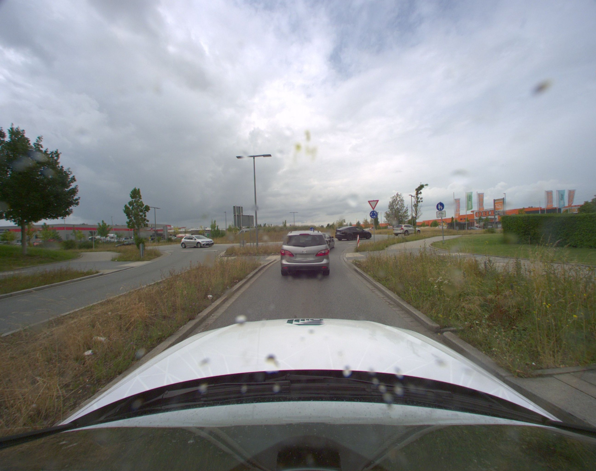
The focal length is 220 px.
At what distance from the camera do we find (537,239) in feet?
38.1

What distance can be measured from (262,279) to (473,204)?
207ft

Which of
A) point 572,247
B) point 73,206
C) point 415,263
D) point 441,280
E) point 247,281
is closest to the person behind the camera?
point 441,280

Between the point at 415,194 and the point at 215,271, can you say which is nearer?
the point at 215,271

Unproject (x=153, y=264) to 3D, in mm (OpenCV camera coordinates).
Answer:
(-8990, 1784, 13494)

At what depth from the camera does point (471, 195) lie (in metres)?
53.5

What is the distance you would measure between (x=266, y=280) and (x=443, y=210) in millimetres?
14181

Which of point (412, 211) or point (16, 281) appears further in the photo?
point (412, 211)

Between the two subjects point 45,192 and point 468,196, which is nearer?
point 45,192

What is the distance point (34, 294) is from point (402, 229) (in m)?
33.8

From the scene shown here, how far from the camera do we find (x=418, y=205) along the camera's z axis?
82.1ft

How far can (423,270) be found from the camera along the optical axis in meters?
4.98

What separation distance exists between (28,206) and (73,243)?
5559 cm

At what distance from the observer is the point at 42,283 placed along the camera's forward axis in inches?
315

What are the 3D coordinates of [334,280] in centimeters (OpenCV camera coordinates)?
(103, 146, 718)

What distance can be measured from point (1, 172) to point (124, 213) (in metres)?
8.51

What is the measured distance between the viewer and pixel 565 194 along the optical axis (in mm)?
55891

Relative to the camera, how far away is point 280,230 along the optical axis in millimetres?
33797

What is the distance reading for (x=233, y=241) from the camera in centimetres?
2851

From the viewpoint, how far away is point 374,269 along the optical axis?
6916 mm

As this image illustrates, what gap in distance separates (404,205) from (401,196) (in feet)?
8.73

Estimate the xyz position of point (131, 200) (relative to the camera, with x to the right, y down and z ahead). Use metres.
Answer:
(-16.06, -3.10, 20.96)

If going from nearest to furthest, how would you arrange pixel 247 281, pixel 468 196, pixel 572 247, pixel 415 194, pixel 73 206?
pixel 247 281, pixel 572 247, pixel 73 206, pixel 415 194, pixel 468 196
